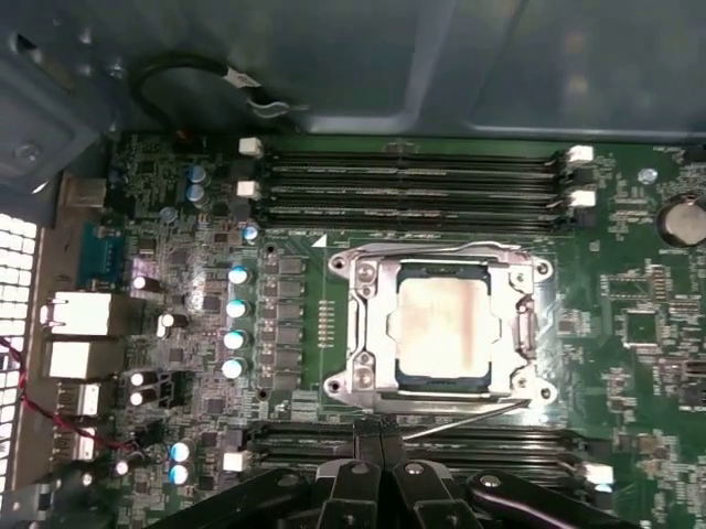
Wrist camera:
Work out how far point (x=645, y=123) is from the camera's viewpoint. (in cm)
Roughly 19.5 centimeters.

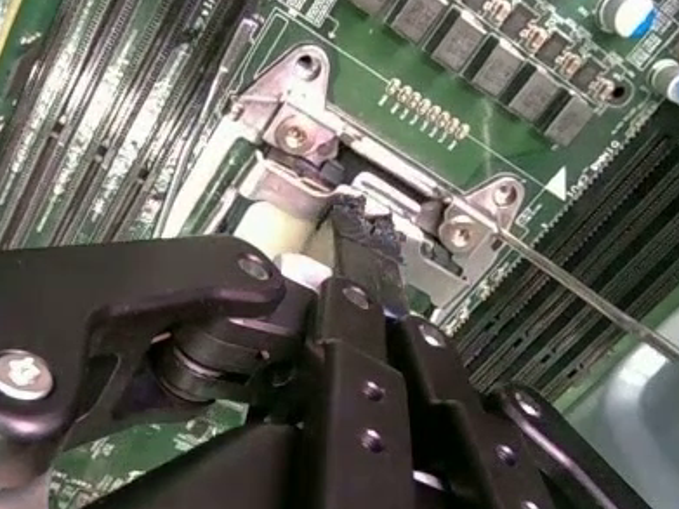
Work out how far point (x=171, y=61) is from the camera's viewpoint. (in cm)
Roughly 14.5 centimeters.

